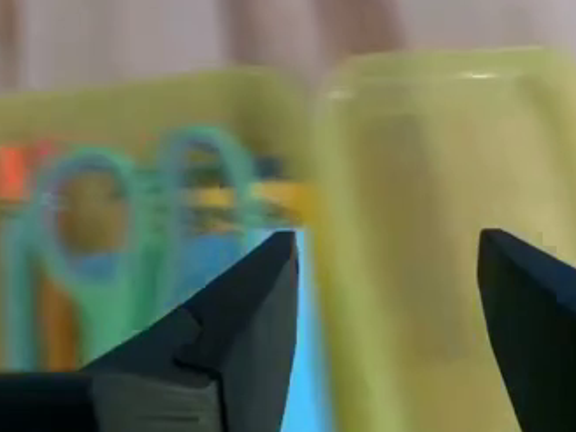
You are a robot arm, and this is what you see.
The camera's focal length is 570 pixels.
**Question:** How far is the green-handled scissors displaced sideways from the gripper fingers?
**Answer:** Maybe 8.7 centimeters left.

**Question:** Quick check: fingertips to the green-handled scissors, along the approach axis, how far?
**Answer:** 7.0 centimeters more.

**Question:** How far do you have to raise or lower the gripper, in its own frame, to point straight at the green-handled scissors?
**Answer:** Approximately 5.2 centimeters down.

